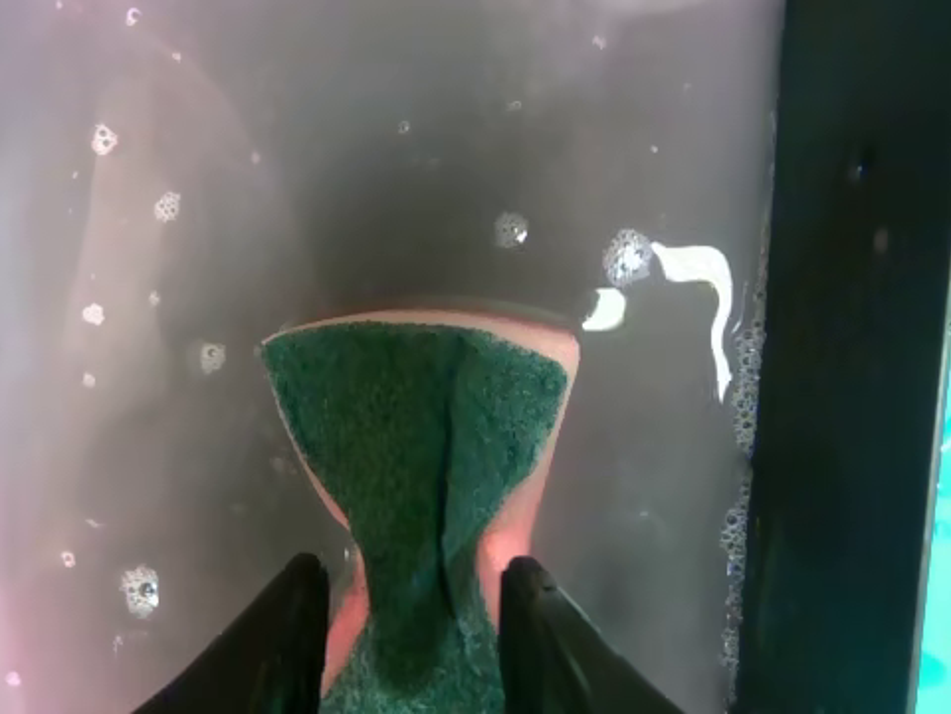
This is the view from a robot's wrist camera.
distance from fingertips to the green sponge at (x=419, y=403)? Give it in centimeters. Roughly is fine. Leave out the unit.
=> 3
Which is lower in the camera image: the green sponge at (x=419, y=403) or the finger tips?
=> the finger tips
